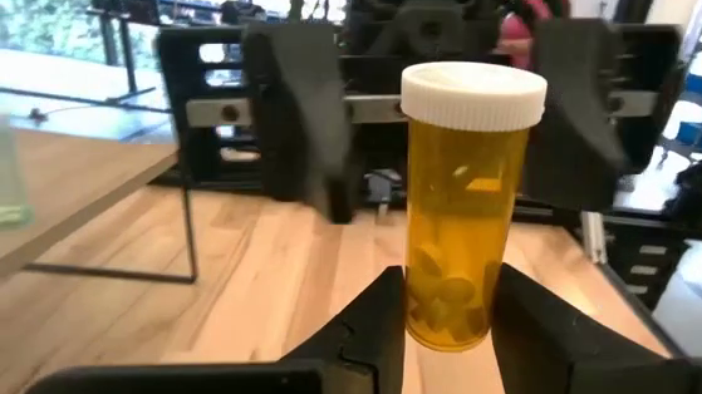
Measuring how far the white cap at pixel (461, 95) is from the pale green bottle at pixel (15, 208), with the tape's end hooked on the pale green bottle at pixel (15, 208), which way does the tape run across the photo: left or right?
right
If the wrist camera were rolled a full turn about its viewing axis before the shot, which side of the pale green bottle at pixel (15, 208) would the white cap at pixel (461, 95) appear on, left or right?
right
If this photo were flipped upside down, would the pale green bottle at pixel (15, 208) appear above the white cap at pixel (461, 95)?
yes
